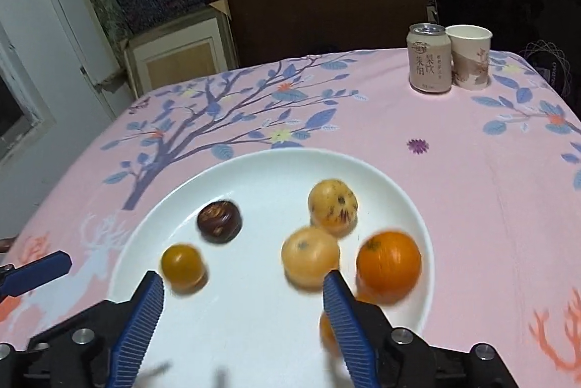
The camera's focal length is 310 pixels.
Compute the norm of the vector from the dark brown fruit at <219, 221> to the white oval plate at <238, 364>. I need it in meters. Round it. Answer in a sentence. The distance from the dark brown fruit at <219, 221> to the white oval plate at <238, 364> is 0.13 m.
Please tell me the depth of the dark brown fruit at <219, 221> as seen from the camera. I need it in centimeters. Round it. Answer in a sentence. The camera is separated from the dark brown fruit at <219, 221> by 27 cm.
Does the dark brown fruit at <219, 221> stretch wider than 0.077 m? no
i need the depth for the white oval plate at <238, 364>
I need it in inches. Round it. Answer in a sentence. The white oval plate at <238, 364> has a depth from the camera of 8 in.
